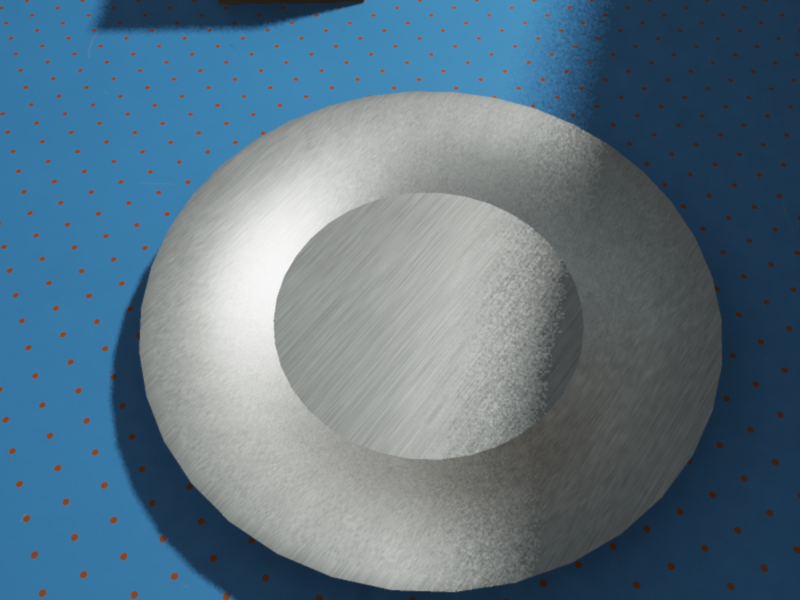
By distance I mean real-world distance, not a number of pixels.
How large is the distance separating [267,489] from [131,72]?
0.583 ft

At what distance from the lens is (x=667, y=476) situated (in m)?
0.185

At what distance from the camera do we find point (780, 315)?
0.226 m

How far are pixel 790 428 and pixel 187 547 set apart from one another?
0.532 feet

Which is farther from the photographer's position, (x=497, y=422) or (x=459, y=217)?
(x=459, y=217)

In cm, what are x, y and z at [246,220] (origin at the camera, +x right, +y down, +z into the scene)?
(-4.7, -2.4, 23.4)

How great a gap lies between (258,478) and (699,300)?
12.8cm

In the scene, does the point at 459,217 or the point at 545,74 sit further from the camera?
the point at 545,74

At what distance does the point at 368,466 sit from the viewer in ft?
0.644

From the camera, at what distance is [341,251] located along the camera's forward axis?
236mm

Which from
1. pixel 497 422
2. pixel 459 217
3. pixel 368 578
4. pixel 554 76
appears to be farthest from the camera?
pixel 554 76

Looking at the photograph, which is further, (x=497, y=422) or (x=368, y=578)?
(x=497, y=422)

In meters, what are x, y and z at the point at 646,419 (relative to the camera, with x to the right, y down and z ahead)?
(0.063, 0.031, 0.196)

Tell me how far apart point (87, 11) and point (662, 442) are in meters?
0.268

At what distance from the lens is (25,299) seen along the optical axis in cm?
23.3

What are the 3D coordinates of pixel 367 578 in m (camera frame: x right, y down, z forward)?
(-0.007, 0.063, 0.174)

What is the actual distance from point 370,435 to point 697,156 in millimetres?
148

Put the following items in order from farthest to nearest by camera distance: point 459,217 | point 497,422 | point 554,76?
1. point 554,76
2. point 459,217
3. point 497,422

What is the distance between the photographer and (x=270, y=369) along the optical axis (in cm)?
21.3

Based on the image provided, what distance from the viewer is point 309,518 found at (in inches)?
7.21

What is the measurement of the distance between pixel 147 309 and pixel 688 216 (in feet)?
0.553

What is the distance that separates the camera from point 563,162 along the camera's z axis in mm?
243

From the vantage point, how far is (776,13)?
11.72 inches
